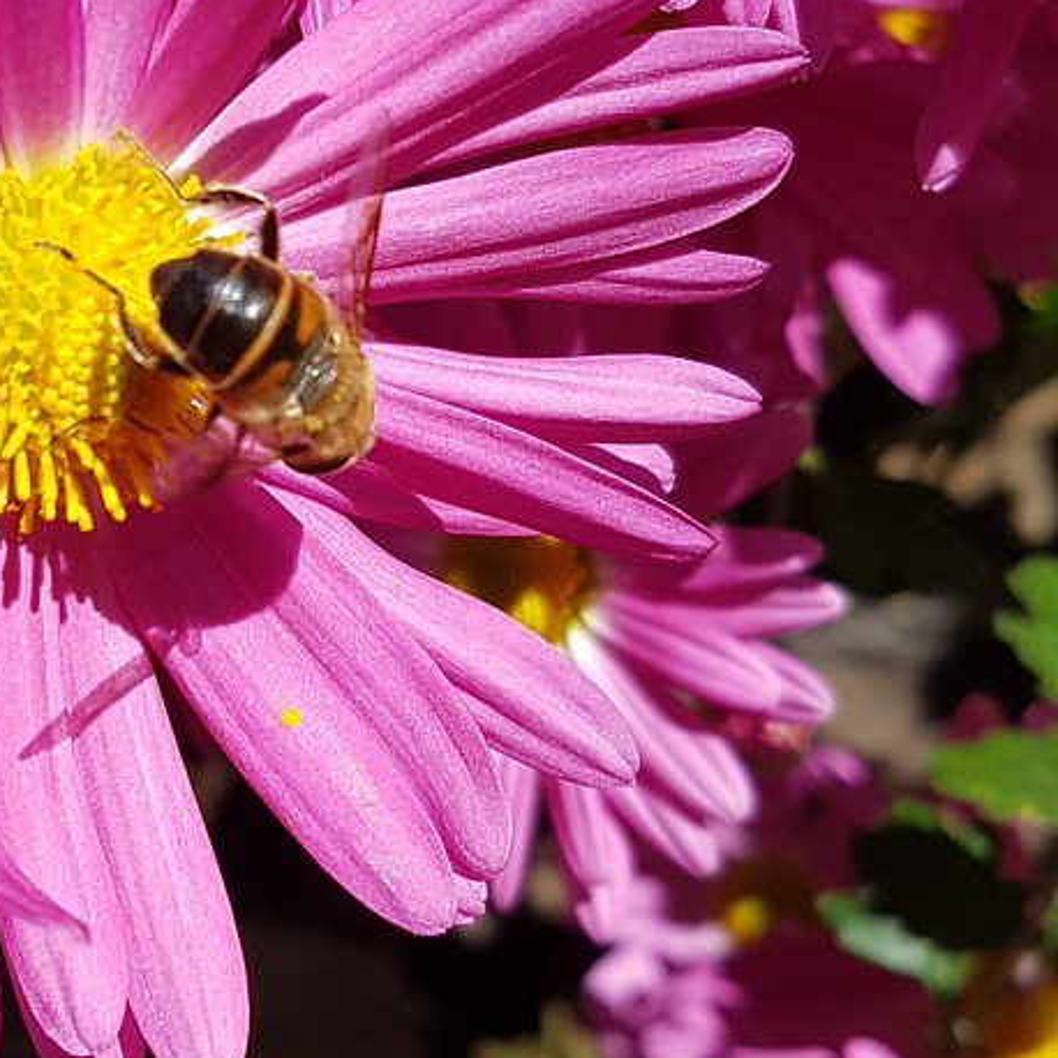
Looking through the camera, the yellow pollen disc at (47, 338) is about 5.0 in away.
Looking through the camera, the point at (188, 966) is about 4.7 in away.
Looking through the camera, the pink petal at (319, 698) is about 4.9 in away.
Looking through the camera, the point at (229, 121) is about 5.0 in away.
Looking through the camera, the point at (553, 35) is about 4.4 in away.
